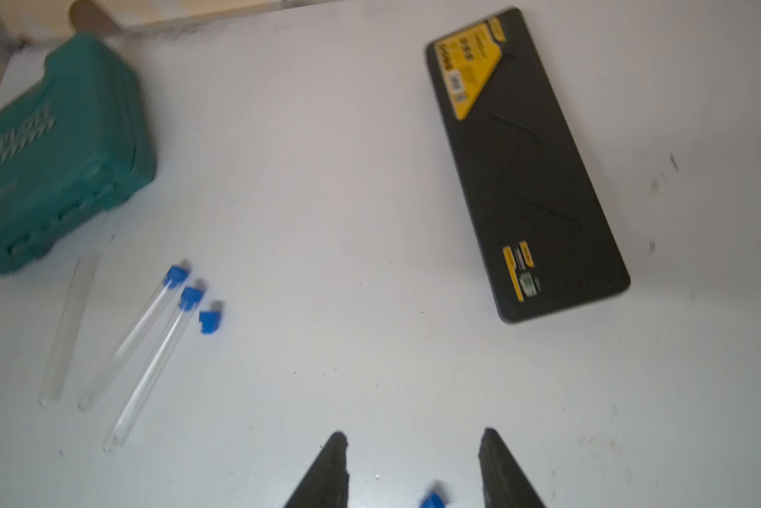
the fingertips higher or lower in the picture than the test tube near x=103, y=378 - lower
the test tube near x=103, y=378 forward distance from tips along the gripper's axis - 17.8cm
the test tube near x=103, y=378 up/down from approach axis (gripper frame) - down by 14.7cm
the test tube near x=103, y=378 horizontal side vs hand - left
